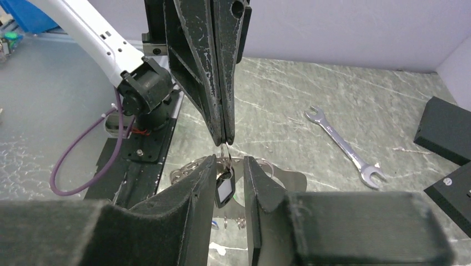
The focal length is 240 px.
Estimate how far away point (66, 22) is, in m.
0.365
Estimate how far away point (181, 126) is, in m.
0.530
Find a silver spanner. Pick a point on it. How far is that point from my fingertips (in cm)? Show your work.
Where the fingertips would meet: at (230, 162), depth ~ 14.9 cm
Silver spanner: at (367, 169), depth ~ 48.4 cm
Ahead = object depth - fingertip depth = 48.4 - 14.9 = 33.5 cm
Right of the fingertips ~ 26.3 cm
Down from the fingertips ~ 5.7 cm
Straight-line distance = sqrt(ahead**2 + right**2 + down**2) = sqrt(33.5**2 + 26.3**2 + 5.7**2) = 43.0 cm
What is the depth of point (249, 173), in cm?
11.2
